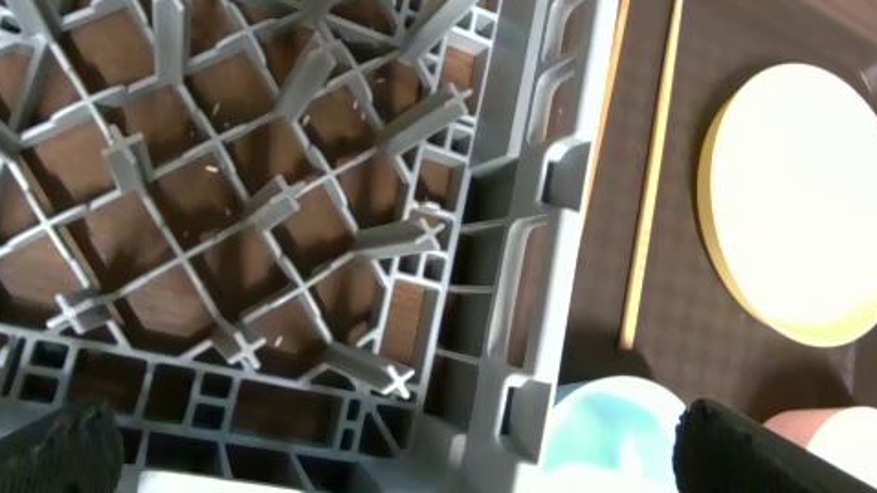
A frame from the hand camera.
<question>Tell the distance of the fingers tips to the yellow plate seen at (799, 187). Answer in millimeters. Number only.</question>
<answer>424</answer>
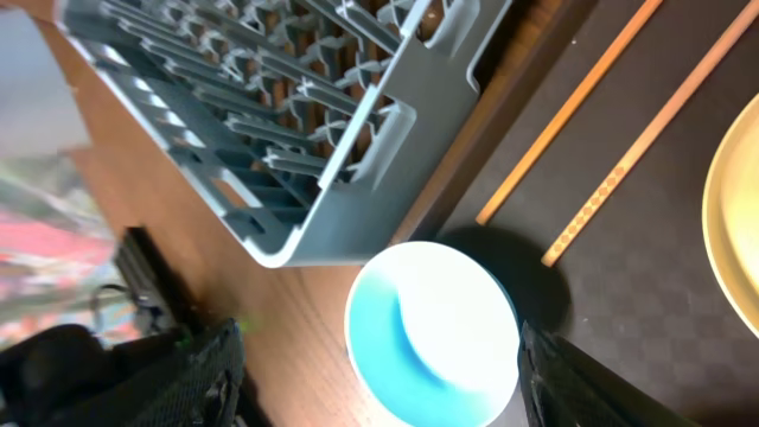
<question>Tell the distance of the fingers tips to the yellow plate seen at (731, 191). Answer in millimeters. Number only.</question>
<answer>210</answer>
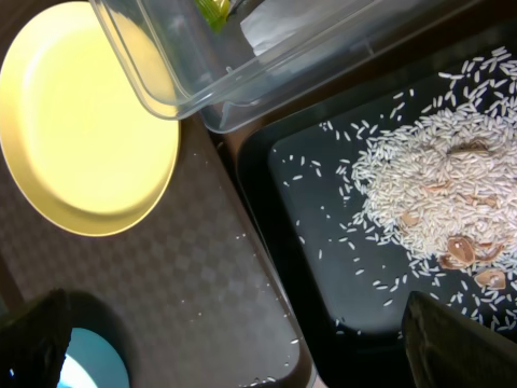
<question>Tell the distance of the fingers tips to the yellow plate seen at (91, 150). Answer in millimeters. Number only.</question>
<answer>254</answer>
